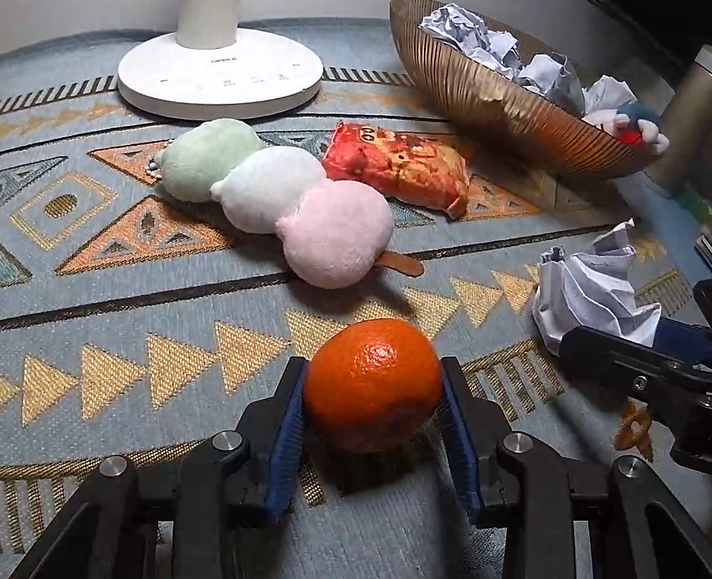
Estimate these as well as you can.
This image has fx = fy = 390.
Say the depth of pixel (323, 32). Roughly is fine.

33 cm.

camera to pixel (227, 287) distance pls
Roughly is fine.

15 cm.

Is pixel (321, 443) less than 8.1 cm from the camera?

No.

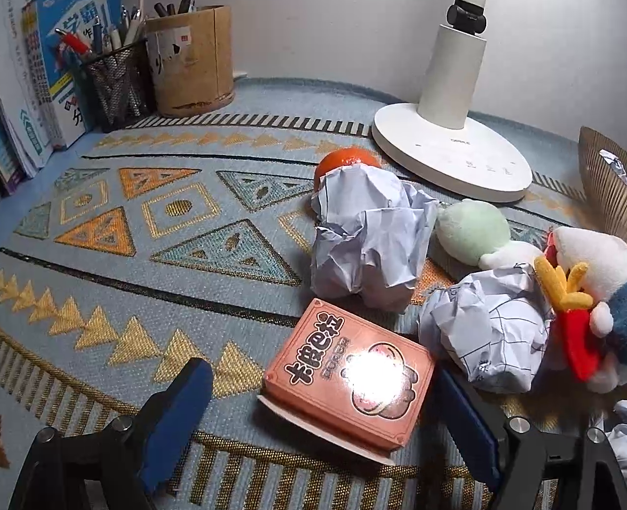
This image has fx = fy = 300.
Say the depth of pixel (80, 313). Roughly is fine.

13 cm.

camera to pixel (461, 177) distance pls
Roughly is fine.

20 cm.

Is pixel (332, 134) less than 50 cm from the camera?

Yes.

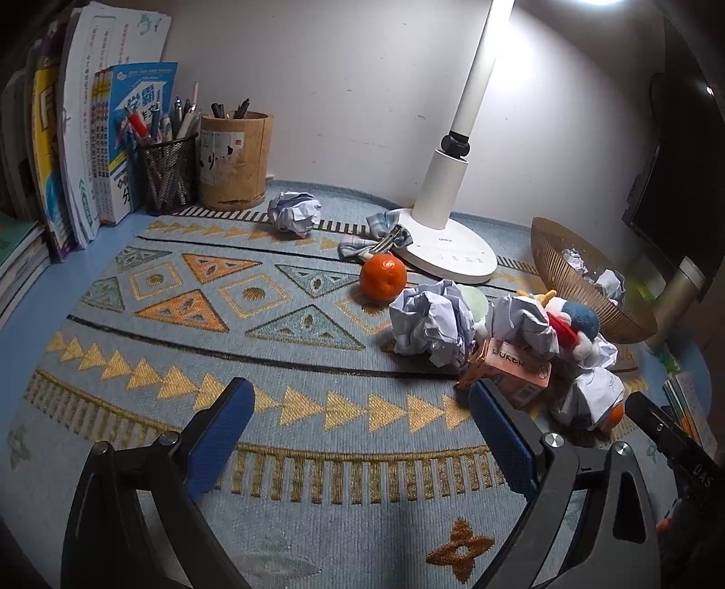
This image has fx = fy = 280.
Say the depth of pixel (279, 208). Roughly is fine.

28 cm.

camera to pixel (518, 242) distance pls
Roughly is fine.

44 cm.

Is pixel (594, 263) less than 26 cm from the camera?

No.

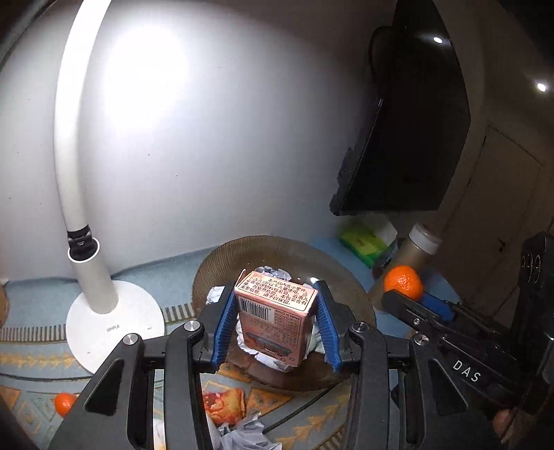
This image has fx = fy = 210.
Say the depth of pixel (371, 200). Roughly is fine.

36 cm.

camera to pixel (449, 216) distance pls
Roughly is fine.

167 cm.

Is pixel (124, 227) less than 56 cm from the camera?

Yes.

